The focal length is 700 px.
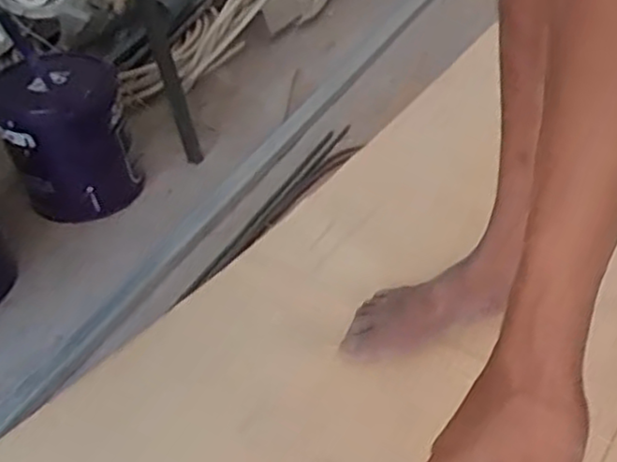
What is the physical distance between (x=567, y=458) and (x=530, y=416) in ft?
0.084

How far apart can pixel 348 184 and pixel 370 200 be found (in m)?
0.042

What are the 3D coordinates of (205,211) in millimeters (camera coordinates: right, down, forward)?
(-153, -29, 1112)

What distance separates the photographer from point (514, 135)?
60.6 cm

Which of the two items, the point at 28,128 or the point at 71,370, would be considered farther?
the point at 28,128

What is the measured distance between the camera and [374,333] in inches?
27.21

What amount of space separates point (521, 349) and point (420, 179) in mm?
610

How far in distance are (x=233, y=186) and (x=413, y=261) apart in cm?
43.0

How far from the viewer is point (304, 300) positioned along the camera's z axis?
30.61 inches

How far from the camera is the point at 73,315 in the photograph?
0.969 meters

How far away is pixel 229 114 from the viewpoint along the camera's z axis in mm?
1320

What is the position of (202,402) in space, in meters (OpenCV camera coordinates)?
(-0.099, 0.165, 0.687)

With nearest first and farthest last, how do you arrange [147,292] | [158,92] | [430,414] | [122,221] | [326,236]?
[430,414]
[326,236]
[147,292]
[122,221]
[158,92]

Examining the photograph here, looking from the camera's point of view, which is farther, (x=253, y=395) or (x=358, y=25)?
(x=358, y=25)

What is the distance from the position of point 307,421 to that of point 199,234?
49.1cm

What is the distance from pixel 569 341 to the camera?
307 millimetres

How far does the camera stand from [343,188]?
0.921 m

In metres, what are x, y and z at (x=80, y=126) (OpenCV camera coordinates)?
(-0.321, -0.148, 1.072)

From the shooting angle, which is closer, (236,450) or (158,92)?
(236,450)

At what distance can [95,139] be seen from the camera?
1.095 meters

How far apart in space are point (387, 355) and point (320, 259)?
18.4cm

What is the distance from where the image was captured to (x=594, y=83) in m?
0.297

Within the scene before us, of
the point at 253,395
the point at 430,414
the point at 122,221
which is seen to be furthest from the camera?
the point at 122,221
